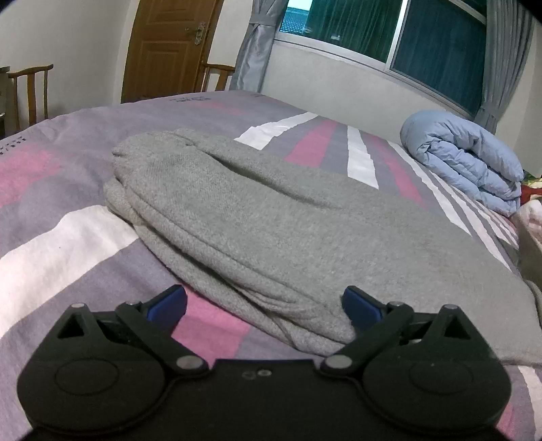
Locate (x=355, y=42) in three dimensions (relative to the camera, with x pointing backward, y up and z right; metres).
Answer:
(-1.266, 1.249, 0.613)

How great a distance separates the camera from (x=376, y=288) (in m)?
0.146

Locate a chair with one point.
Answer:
(29, 92)

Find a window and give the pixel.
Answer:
[390, 34]

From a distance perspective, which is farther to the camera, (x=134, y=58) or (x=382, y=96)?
(x=134, y=58)

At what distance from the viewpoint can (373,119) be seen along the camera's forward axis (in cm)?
146.4

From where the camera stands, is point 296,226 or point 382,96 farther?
point 382,96

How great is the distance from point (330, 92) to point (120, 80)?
1.722m

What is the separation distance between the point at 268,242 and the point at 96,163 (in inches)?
8.33

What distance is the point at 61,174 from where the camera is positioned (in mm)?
187

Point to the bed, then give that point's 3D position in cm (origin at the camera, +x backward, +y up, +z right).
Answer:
(68, 244), at (-12.9, -0.9, -12.8)

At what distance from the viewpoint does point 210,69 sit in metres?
1.517

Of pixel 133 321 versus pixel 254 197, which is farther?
pixel 254 197

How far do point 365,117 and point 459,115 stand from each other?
2.471ft

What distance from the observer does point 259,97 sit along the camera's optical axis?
1.056m

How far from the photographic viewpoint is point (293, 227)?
0.175 m

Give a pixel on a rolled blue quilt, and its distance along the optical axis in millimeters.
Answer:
(464, 159), 667 millimeters

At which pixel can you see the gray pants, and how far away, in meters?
(288,237), 0.164 meters

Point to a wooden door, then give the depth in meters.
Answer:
(166,48), 1.456 meters

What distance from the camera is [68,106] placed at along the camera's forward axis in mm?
1309

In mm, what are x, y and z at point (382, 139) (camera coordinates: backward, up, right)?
(-1019, 415, 542)

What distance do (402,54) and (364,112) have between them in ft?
1.803

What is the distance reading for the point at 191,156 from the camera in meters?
0.184
